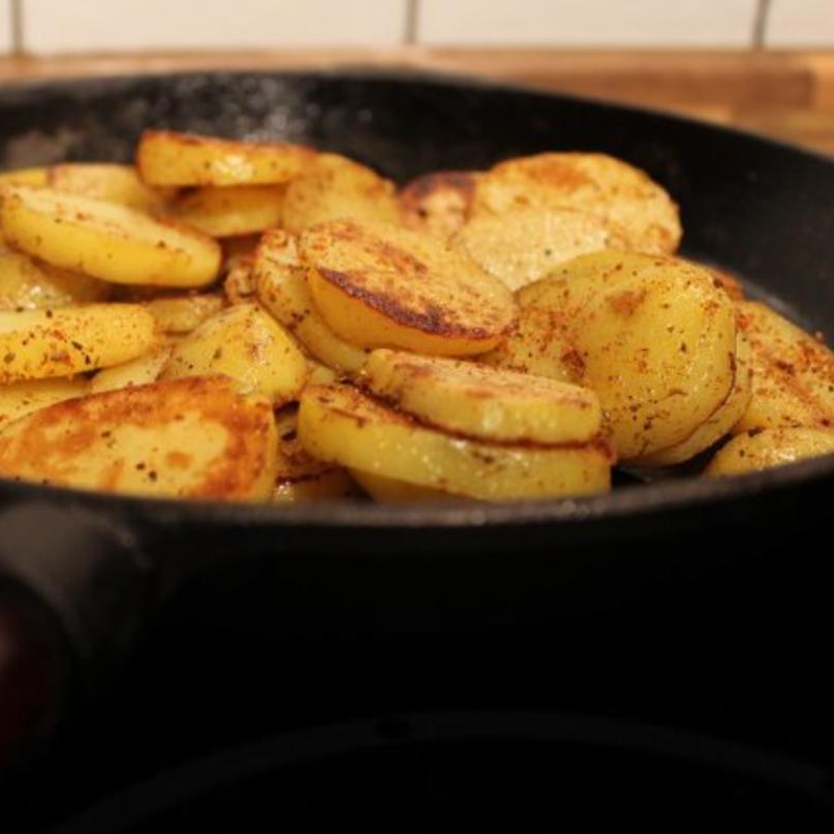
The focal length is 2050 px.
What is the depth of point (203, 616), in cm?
35.8
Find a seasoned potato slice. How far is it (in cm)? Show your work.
Pixel: (440, 453)
Edge pixels: (298, 421), (607, 488)
Apparent span = √((607 − 298)² + (488 − 421)²) = 316 px
True span ≈ 6.0 cm
Depth = focal length × true span ÷ apparent span = 2050 × 6.0 ÷ 316 = 38.9 cm
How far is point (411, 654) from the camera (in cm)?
37.8
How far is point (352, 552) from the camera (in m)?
0.34
